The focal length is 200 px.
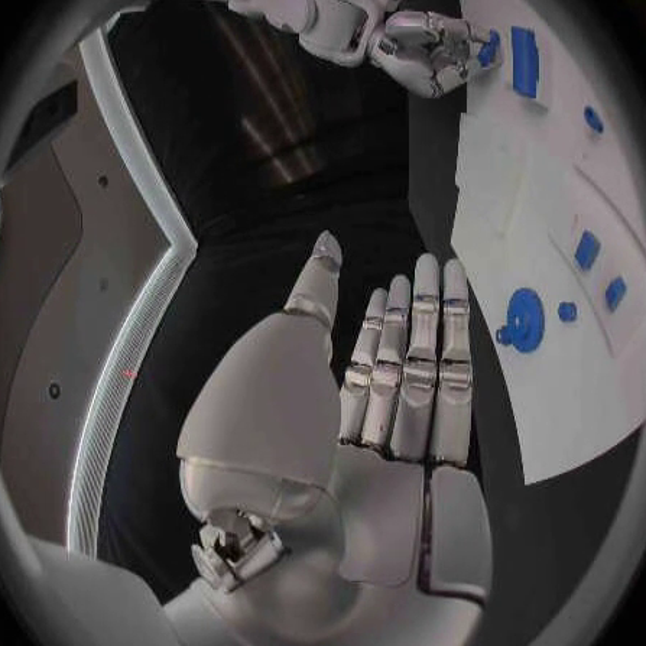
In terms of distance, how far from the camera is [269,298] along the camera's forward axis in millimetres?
985

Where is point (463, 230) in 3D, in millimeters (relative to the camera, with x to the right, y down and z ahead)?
(257, -137, 291)

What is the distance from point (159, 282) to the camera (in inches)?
51.12

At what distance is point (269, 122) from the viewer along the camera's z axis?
908 mm

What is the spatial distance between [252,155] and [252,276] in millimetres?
667

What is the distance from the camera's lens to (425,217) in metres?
0.476

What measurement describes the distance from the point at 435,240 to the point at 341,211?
83.6cm

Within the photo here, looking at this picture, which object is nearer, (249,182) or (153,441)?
(153,441)

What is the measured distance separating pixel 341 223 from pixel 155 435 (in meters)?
1.480

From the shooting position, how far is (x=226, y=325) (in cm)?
99.5

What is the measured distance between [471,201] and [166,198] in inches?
85.30

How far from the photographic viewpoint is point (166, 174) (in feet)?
4.075

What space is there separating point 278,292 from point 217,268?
680mm

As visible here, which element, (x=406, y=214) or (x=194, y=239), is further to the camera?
(x=194, y=239)

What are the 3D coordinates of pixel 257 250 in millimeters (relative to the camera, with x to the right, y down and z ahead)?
(-432, -389, 1229)

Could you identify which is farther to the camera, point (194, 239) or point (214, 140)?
point (194, 239)

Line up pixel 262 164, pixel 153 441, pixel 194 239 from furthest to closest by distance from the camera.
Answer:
pixel 194 239 > pixel 262 164 > pixel 153 441

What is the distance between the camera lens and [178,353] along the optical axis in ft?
3.368

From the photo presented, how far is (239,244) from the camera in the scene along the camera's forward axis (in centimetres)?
135.4

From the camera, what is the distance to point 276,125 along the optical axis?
3.001ft

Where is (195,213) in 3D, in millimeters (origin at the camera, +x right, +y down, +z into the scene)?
(-1153, -815, 1458)

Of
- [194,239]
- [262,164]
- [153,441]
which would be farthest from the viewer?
[194,239]

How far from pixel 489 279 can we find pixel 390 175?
97.1 cm
